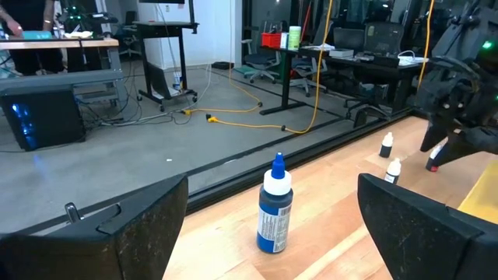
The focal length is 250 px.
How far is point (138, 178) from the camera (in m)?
1.760
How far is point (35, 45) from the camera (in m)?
1.939
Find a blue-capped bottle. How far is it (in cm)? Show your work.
Pixel: (275, 191)
Opposite edges: (259, 201), (291, 205)
Size in pixels = sqrt((291 - 259)^2 + (205 - 201)^2) = 32 px
Actual size: about 3.2 cm
Depth = focal length * actual size / size in pixels = 250 * 3.2 / 32 = 25.0 cm
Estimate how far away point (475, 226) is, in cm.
6.2
